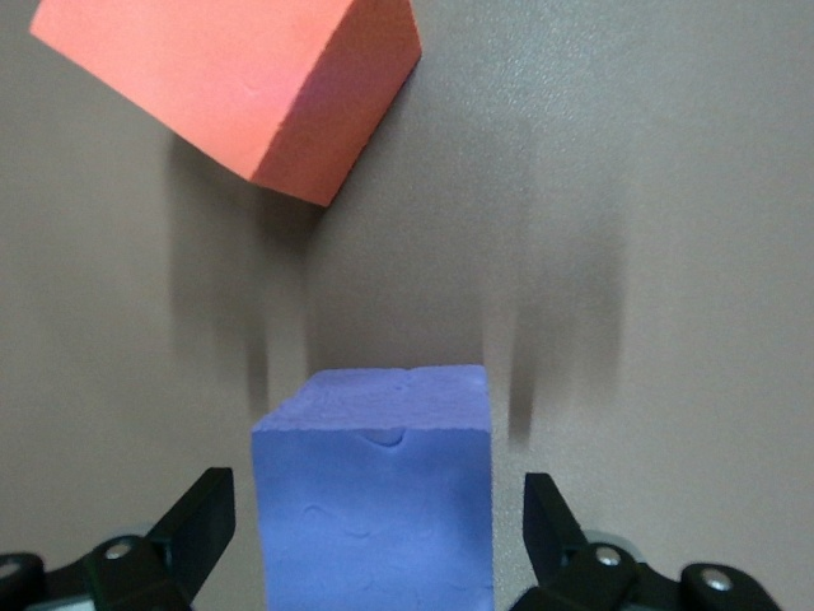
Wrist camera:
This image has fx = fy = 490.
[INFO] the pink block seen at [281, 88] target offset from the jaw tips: Left: 0.7 inches, up: 4.5 inches and back: 1.9 inches
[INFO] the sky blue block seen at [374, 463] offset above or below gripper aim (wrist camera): Up: 1.2 inches
